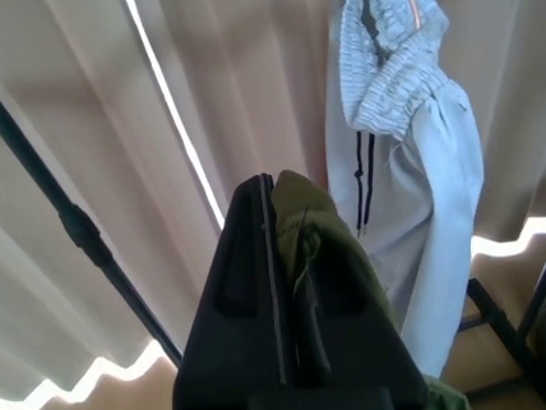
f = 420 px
> Compute the depth of point (82, 344) in camera coordinates. Answer in cm. Reply in plain English.
From the lens, point (82, 344) is about 102.3 centimetres away.
> Find the difference in distance from the camera, point (207, 234) versus point (52, 68). Answer in cm. Reply in plain English.
Relative to the camera, point (207, 234) is deeper than point (52, 68) by 31.9 centimetres.
> What depth would a depth sensor at the camera report for point (496, 261)? Answer in cm. Reply in plain English.
The distance between the lens and point (496, 261) is 119.8 centimetres.
> Judging from the image, how far is point (52, 68) from point (199, 171)? Answer in cm. Reply in plain English.
Point (52, 68) and point (199, 171) are 28.4 centimetres apart.
